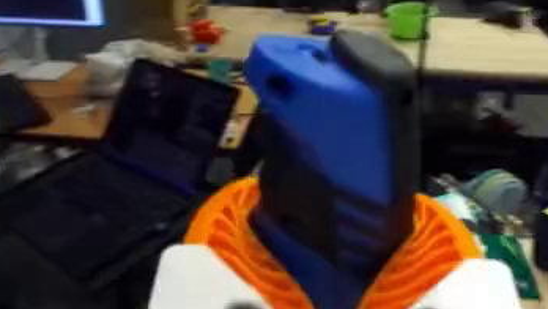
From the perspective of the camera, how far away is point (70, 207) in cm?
105.9

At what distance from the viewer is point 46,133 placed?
160.8 cm

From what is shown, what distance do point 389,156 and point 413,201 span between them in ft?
0.07

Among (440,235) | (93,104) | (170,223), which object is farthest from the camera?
(93,104)

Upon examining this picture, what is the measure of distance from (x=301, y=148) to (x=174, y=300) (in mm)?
50

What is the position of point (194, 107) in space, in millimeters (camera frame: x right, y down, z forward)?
(-146, -86, 1093)

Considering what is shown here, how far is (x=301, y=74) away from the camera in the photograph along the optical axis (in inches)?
5.59

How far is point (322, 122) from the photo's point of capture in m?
0.15

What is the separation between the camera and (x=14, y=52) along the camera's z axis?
2237mm

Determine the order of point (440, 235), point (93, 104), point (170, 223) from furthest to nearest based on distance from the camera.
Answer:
point (93, 104)
point (170, 223)
point (440, 235)

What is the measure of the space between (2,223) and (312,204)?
1.01 metres

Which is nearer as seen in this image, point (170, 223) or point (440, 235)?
point (440, 235)

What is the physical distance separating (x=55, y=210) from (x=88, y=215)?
6.6 cm

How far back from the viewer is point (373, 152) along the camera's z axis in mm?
147

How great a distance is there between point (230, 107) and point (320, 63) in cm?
90.2

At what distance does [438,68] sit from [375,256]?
85.40 inches

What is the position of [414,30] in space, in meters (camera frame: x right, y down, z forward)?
(0.631, -0.552, 2.545)

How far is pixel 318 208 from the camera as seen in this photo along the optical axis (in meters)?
0.16

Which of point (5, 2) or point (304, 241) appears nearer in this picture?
point (304, 241)

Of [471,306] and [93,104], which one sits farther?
[93,104]

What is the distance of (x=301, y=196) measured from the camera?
16.1 centimetres

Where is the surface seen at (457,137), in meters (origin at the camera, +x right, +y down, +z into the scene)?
(0.776, -0.070, 2.384)

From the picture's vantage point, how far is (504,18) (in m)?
2.85
